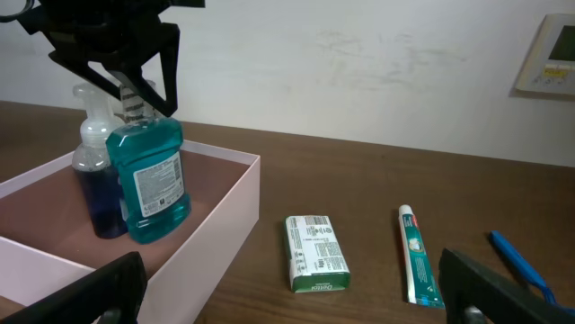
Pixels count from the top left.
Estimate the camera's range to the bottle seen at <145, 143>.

28 cm.

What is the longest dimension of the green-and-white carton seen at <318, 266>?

8 cm.

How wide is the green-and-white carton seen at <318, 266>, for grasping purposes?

5 cm.

